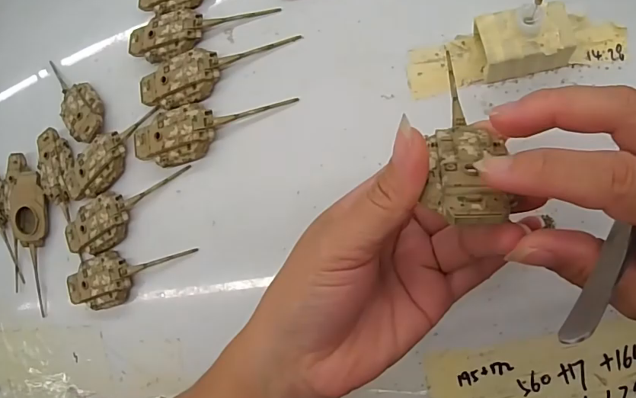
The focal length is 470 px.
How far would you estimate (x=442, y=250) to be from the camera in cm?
19.3

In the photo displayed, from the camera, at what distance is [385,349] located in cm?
18.2

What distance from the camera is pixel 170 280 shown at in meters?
0.309

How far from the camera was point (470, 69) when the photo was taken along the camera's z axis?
259mm

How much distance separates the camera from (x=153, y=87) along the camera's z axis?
309mm

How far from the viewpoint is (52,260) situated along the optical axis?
346 millimetres

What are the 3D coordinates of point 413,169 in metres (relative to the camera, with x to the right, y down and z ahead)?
(0.033, -0.010, 0.158)

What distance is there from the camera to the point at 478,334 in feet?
0.799

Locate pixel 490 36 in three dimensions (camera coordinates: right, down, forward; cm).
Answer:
(9.0, -8.7, 22.6)

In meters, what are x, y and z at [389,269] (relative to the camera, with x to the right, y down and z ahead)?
(0.030, 0.030, 0.197)

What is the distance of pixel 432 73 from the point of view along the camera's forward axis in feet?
0.872

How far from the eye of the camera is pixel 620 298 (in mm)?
134
